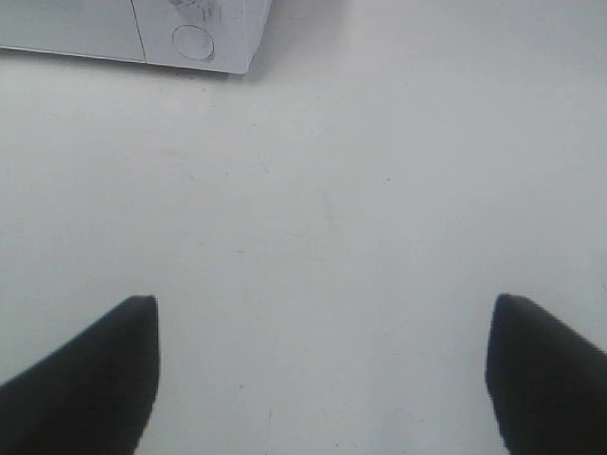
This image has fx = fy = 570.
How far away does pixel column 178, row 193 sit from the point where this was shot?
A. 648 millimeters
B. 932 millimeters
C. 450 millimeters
C
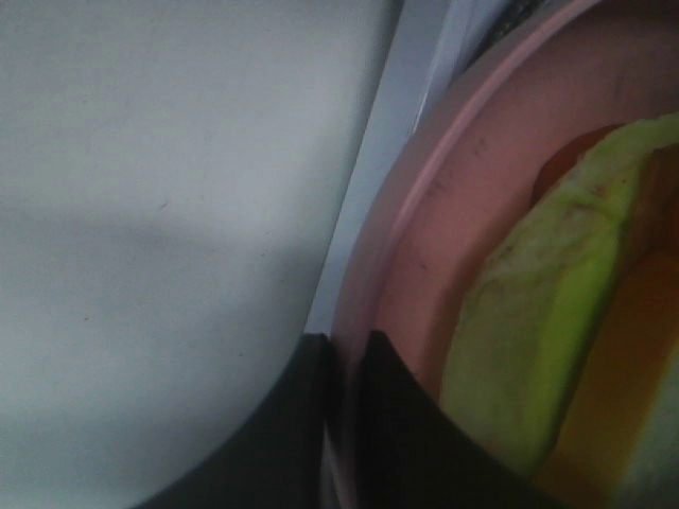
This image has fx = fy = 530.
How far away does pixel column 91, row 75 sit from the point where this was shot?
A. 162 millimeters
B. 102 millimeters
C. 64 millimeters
A
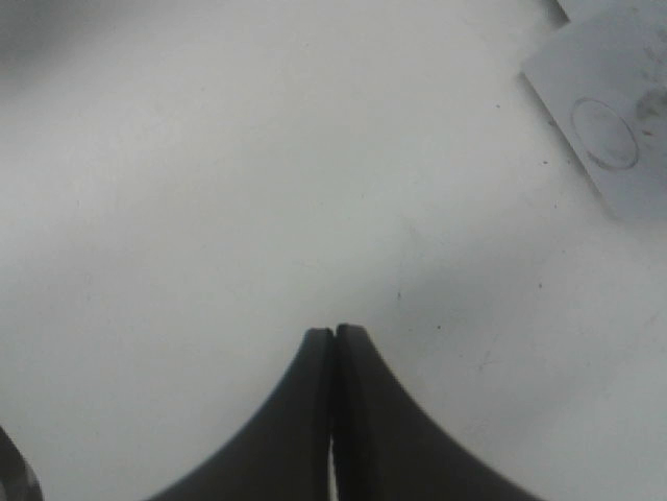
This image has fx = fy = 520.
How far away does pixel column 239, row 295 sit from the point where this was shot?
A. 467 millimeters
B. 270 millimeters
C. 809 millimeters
B
